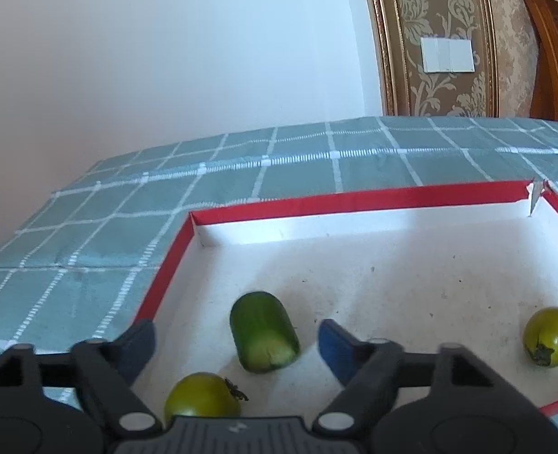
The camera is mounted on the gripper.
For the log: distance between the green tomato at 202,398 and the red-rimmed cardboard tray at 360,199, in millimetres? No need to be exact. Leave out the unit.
191
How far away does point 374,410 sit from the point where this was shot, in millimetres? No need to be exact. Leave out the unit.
67
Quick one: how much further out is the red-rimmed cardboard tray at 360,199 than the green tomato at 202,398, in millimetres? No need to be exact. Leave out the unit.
135
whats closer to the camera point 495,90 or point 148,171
point 148,171
